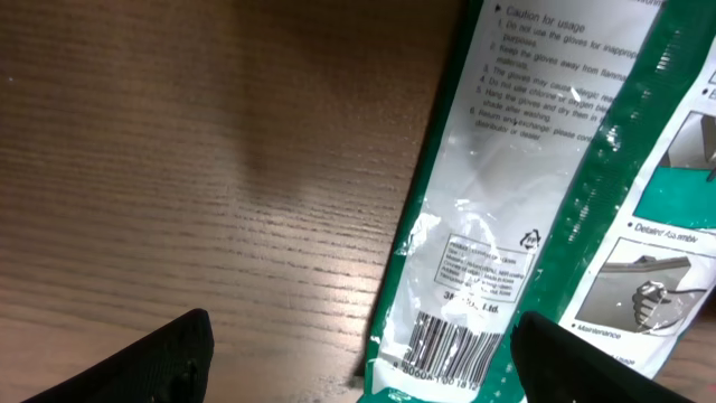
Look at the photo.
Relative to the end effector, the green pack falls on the right.
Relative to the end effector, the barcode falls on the right.
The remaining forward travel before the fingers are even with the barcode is 1.5 in.
